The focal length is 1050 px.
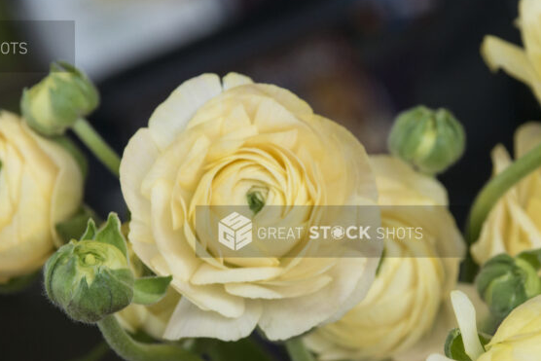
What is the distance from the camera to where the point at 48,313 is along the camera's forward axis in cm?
152

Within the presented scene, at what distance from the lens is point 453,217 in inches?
10.4

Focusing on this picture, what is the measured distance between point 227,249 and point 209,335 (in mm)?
18

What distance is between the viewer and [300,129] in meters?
0.21

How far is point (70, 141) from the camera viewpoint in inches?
10.8

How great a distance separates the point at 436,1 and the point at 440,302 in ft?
2.45

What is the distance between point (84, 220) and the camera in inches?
10.2

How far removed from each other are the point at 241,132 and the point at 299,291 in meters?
0.03

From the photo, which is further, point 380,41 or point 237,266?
point 380,41

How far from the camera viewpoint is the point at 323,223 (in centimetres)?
21

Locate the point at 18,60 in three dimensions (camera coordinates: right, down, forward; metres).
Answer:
(-0.08, -0.04, 0.33)

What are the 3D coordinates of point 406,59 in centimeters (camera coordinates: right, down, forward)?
(16, -14, 125)

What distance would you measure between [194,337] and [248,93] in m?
0.05

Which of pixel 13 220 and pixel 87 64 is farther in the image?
pixel 87 64

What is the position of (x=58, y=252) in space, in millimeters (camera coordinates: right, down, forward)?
(-41, 14, 206)

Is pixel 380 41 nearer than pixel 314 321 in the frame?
No

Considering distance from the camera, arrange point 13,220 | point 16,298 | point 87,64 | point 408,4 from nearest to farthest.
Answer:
point 13,220
point 87,64
point 408,4
point 16,298

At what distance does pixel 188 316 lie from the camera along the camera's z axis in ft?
0.71

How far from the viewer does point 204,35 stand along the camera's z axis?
1017 mm

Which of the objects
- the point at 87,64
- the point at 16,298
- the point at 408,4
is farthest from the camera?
the point at 16,298

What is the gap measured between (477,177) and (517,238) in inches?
8.5

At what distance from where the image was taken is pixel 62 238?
25 cm

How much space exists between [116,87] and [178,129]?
750 mm
